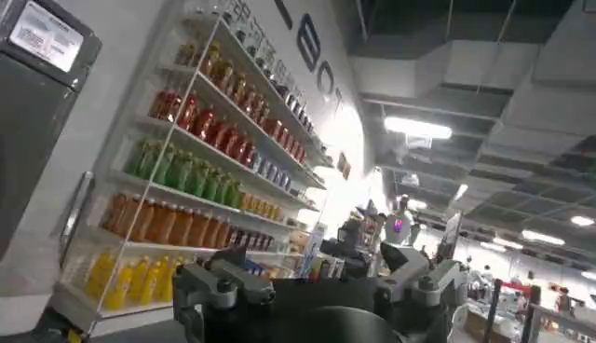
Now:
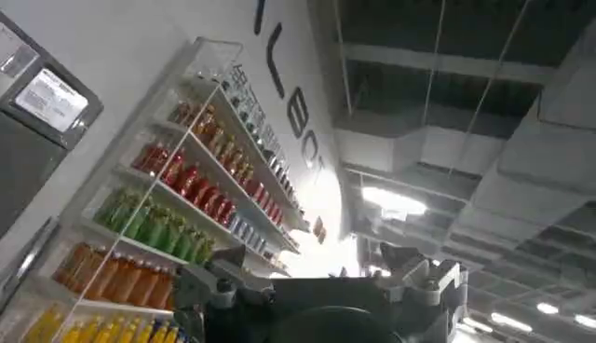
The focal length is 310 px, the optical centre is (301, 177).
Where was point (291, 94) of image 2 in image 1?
[300, 23]
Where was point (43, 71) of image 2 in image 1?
[29, 3]
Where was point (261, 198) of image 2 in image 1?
[280, 136]
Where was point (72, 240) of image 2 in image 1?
[108, 191]
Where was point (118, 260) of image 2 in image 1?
[153, 206]
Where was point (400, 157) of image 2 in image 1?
[423, 80]
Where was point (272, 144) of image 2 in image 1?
[285, 80]
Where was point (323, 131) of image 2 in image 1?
[338, 61]
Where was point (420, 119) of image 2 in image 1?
[443, 34]
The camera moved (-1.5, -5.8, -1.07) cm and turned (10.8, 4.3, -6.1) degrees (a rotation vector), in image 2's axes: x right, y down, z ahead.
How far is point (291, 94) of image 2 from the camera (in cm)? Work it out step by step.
In image 1: (300, 23)
Lens distortion: small
Without the rotation = (300, 23) rotated by (-10.8, -4.3, 6.1) degrees = (290, 90)
Parallax in y = 90 - 94 = -4 px, too small to triangulate
Depth by eye ≈ 336.0 cm
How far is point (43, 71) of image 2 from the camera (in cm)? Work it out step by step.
In image 1: (29, 3)
Lens distortion: small
Without the rotation = (29, 3) rotated by (-10.8, -4.3, 6.1) degrees = (30, 37)
Parallax in y = 37 - 71 = -34 px
Pixels from centre = 37 - 177 = -140 px
Depth = (focal length * move down - pixels from centre * move ahead) / parallax = (310 * (-5.8) - (-140) * (-1.07)) / (-34) = (-1798 - 149.8) / (-34) = -1947.8 / (-34) = 57.3 cm
